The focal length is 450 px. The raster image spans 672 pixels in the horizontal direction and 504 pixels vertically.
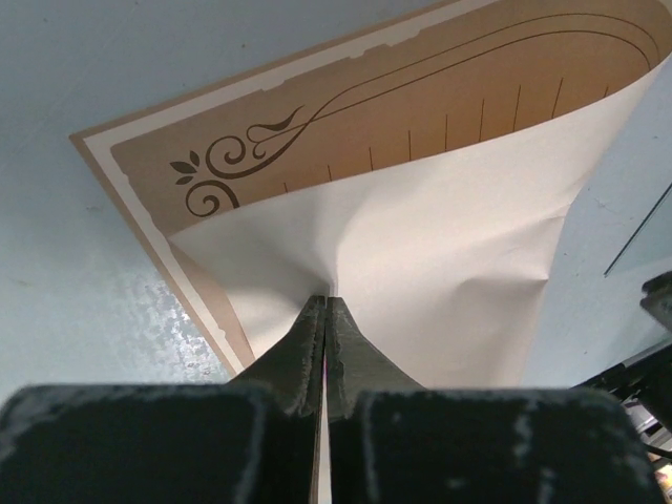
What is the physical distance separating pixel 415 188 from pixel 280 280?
1.94 inches

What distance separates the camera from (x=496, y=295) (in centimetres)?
20.0

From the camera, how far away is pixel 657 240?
26.2 cm

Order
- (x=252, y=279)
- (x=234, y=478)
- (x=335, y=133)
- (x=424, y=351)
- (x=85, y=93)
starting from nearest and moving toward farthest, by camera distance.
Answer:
(x=234, y=478), (x=85, y=93), (x=335, y=133), (x=252, y=279), (x=424, y=351)

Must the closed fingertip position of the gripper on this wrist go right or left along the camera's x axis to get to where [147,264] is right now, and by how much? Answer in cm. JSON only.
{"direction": "left", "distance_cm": 4.4}

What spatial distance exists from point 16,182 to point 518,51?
0.122 metres

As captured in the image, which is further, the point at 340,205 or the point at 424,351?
the point at 424,351

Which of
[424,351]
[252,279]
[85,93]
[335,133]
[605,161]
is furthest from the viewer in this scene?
[424,351]

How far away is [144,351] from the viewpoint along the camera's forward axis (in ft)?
0.430

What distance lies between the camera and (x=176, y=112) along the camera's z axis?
0.298 feet

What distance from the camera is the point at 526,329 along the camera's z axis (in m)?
0.218

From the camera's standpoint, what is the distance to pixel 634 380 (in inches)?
18.37

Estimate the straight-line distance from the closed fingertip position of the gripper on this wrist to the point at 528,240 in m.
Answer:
0.094

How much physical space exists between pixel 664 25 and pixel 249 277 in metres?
0.146

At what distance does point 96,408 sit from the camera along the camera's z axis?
3.3 centimetres

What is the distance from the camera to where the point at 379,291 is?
16.6 centimetres

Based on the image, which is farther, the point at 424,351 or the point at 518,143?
the point at 424,351

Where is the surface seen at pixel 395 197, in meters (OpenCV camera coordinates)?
(0.018, -0.016, 0.135)

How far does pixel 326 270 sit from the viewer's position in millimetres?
143

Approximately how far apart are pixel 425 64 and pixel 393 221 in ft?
0.157

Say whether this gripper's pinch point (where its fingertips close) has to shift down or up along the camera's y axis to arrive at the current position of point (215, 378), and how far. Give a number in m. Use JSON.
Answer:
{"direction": "down", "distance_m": 0.025}

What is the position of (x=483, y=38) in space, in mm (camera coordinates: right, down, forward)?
(37, -53, 112)

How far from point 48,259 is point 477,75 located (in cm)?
11.4

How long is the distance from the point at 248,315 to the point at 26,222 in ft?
0.220

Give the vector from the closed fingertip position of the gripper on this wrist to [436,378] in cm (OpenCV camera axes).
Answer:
(5.2, 4.2, 7.0)

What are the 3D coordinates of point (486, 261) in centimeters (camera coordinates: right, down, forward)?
(6.1, 0.4, 18.3)

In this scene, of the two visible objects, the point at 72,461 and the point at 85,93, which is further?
the point at 85,93
